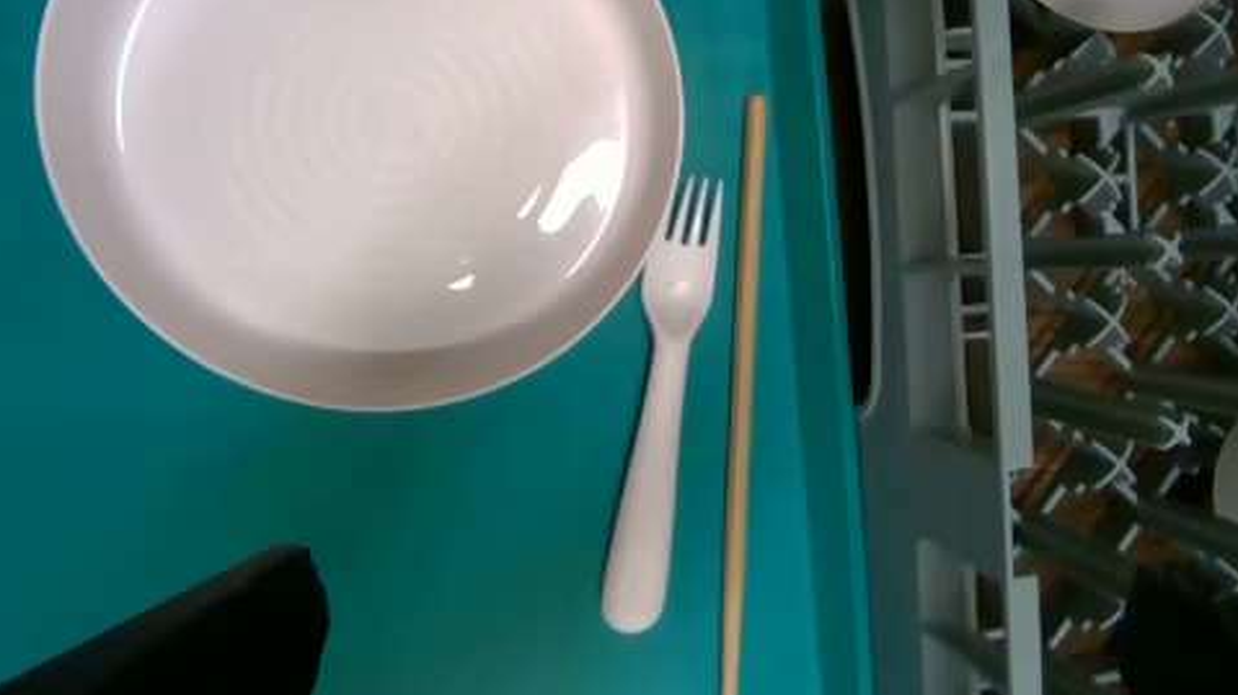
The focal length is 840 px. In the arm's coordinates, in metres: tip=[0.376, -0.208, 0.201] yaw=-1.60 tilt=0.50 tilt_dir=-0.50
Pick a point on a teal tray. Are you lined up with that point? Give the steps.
Teal tray: at (99, 471)
Where the gripper would land: (579, 383)
Offset right in the image ≈ -0.148 m
Offset up in the image ≈ -0.025 m
Image right, in the arm's axes = (cos(yaw), sin(yaw)) = (cos(-1.60), sin(-1.60)) = (-0.029, -1.000)
Image up, in the arm's axes = (-sin(yaw), cos(yaw)) = (1.000, -0.029)
Move = offset right × image right + offset up × image up = -0.148 × (-0.029, -1.000) + (-0.025) × (1.000, -0.029) = (-0.021, 0.149) m
Target = tip + move = (0.376, -0.208) + (-0.021, 0.149) = (0.355, -0.059) m
Distance to move = √((-0.021)² + 0.149²) = 0.150 m
Lined up (within 0.02 m)? 0.150 ≥ 0.02, so no
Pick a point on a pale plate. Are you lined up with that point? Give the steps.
Pale plate: at (357, 94)
Where the gripper would land: (579, 383)
Offset right in the image ≈ -0.072 m
Offset up in the image ≈ 0.095 m
Image right, in the arm's axes = (cos(yaw), sin(yaw)) = (cos(-1.60), sin(-1.60)) = (-0.029, -1.000)
Image up, in the arm's axes = (-sin(yaw), cos(yaw)) = (1.000, -0.029)
Move = offset right × image right + offset up × image up = -0.072 × (-0.029, -1.000) + 0.095 × (1.000, -0.029) = (0.097, 0.069) m
Target = tip + move = (0.376, -0.208) + (0.097, 0.069) = (0.473, -0.139) m
Distance to move = √(0.097² + 0.069²) = 0.119 m
Lined up (within 0.02 m)? 0.119 ≥ 0.02, so no
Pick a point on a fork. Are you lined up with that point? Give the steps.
Fork: at (681, 269)
Where the gripper would land: (579, 383)
Offset right in the image ≈ 0.034 m
Offset up in the image ≈ 0.040 m
Image right, in the arm's axes = (cos(yaw), sin(yaw)) = (cos(-1.60), sin(-1.60)) = (-0.029, -1.000)
Image up, in the arm's axes = (-sin(yaw), cos(yaw)) = (1.000, -0.029)
Move = offset right × image right + offset up × image up = 0.034 × (-0.029, -1.000) + 0.040 × (1.000, -0.029) = (0.039, -0.035) m
Target = tip + move = (0.376, -0.208) + (0.039, -0.035) = (0.415, -0.243) m
Distance to move = √(0.039² + (-0.035)²) = 0.052 m
Lined up (within 0.02 m)? 0.052 ≥ 0.02, so no
